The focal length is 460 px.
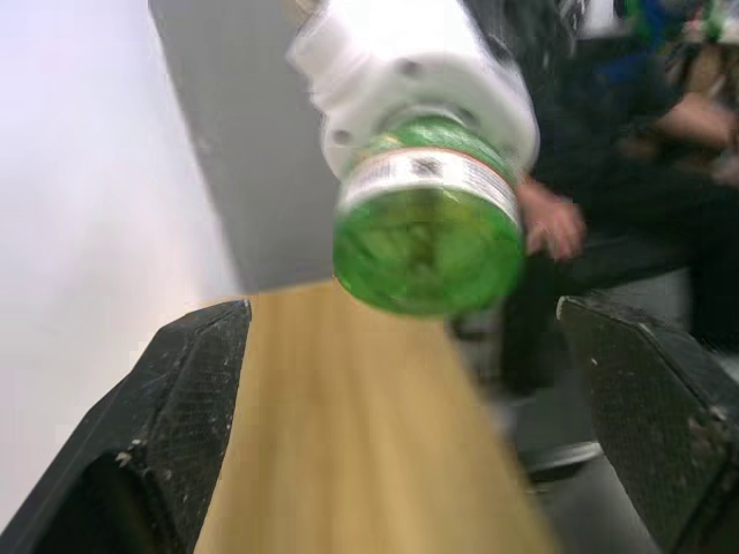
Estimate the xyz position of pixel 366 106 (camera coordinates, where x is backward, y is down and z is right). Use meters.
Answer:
(-0.121, -0.045, 0.000)

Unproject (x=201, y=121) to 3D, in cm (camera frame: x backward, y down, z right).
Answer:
(-69.5, -23.9, -25.6)

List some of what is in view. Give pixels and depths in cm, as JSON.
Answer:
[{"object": "bottle", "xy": [427, 237], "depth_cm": 10.4}]

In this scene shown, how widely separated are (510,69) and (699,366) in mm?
99

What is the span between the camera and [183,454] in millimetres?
65

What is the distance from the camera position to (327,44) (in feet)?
0.395

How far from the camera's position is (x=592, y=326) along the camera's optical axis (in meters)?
0.089

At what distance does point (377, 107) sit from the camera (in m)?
0.121

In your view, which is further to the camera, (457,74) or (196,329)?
(457,74)

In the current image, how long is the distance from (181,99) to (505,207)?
0.696 meters

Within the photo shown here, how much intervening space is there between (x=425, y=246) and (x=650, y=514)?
65 mm

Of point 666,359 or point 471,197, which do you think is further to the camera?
point 471,197

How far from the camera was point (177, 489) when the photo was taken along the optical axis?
63mm

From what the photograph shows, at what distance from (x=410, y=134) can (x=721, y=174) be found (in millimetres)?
1022

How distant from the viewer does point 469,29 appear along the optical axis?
0.122 m

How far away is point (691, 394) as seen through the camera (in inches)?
2.48

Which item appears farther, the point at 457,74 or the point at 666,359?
the point at 457,74

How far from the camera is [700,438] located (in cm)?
6.1
